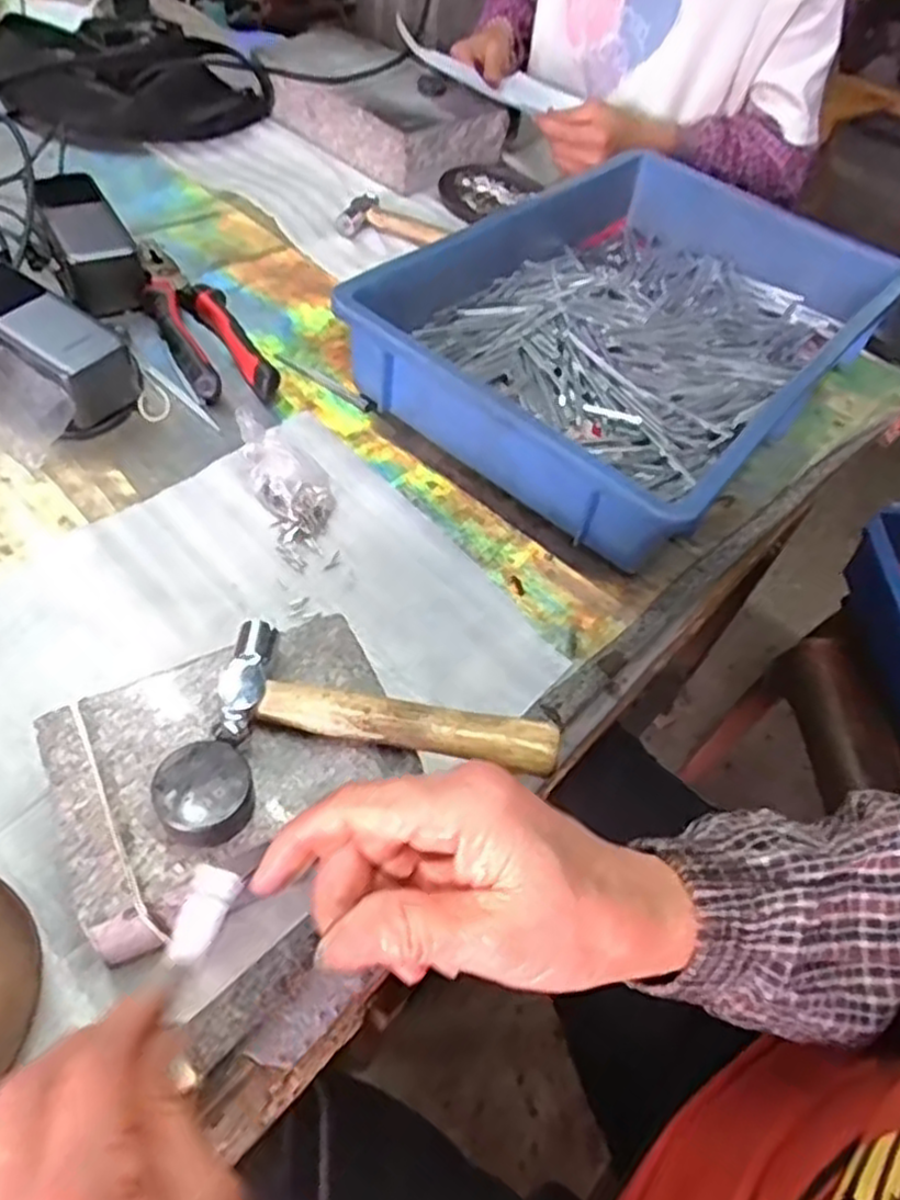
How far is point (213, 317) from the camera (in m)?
0.60
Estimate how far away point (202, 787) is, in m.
0.31
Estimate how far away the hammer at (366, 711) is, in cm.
36.0
